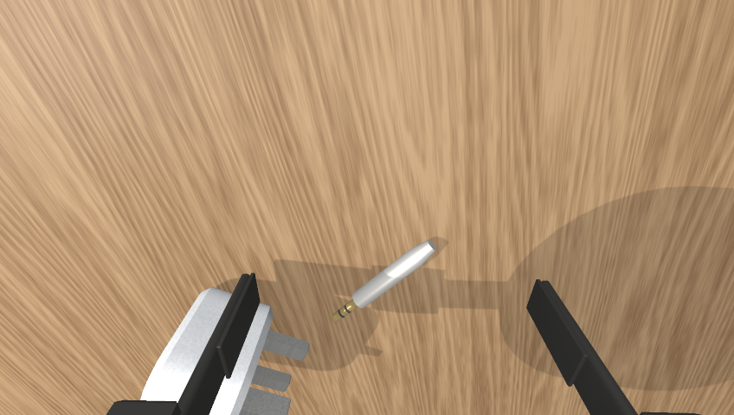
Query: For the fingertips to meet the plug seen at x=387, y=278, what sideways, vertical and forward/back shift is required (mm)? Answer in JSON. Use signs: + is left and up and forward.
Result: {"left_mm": 2, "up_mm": 4, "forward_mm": 2}
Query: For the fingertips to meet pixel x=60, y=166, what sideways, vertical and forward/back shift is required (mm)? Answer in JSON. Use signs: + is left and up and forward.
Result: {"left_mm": 105, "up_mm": 42, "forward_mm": 9}
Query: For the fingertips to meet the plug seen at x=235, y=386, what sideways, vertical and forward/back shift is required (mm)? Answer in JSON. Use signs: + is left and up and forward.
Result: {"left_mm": 47, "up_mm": -11, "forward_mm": -29}
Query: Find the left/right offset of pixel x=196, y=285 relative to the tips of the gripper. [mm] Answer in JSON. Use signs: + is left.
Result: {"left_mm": 75}
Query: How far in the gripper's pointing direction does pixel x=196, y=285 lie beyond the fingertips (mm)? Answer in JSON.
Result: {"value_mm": 8}
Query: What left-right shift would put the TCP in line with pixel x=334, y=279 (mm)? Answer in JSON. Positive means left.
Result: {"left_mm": 22}
